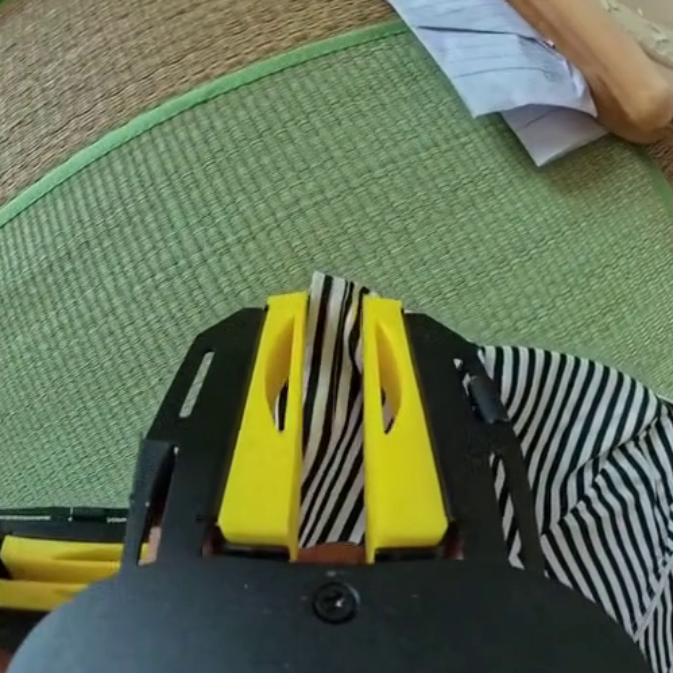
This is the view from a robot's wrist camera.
### Give me the depth of the point at (x=372, y=46). Give it in centimetres.
The point at (x=372, y=46) appears at a camera distance of 18.9 cm.

### I need the actual distance from the point at (x=227, y=144) to the point at (x=258, y=185), not the on-screen one. Give it in centimetres.
The real-world distance between the point at (x=227, y=144) and the point at (x=258, y=185) is approximately 3.2 cm.

### depth from camera for the point at (x=227, y=144)
Give it in centimetres.
The point at (x=227, y=144) sits 18.6 cm from the camera.

### how far away is the point at (x=385, y=596) from the camera in this shot
Give it in centimetres.
From the lens, the point at (x=385, y=596) is about 4.8 cm away.

### What's the length of the vector from the point at (x=385, y=596) to the point at (x=595, y=111) (centimetres)?
Taking depth into account, the point at (x=385, y=596) and the point at (x=595, y=111) are 25.3 cm apart.

### Calculate the distance from the point at (x=560, y=492) to the point at (x=420, y=495). Give it in centimetres.
In the real scene, the point at (x=560, y=492) and the point at (x=420, y=495) are separated by 17.0 cm, point to point.

